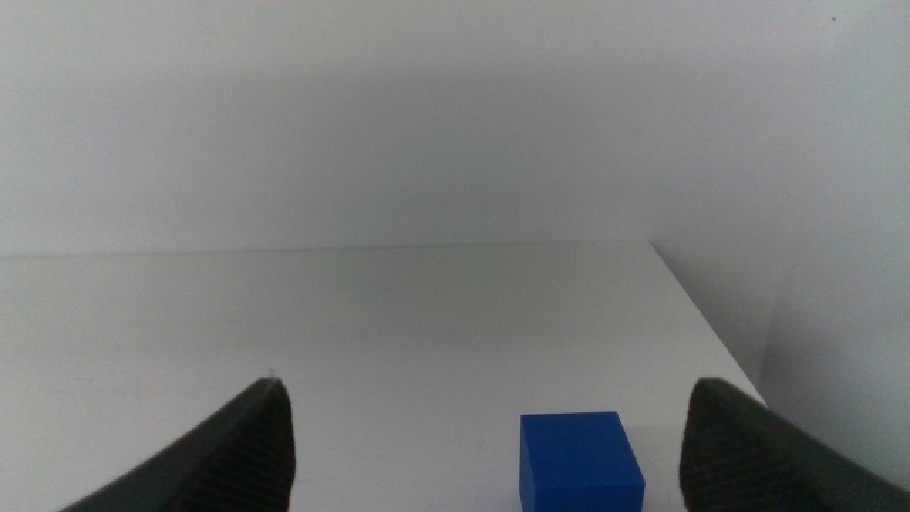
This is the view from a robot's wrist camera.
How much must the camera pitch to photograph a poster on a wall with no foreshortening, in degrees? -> 25
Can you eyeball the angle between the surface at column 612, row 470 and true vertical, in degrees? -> 90
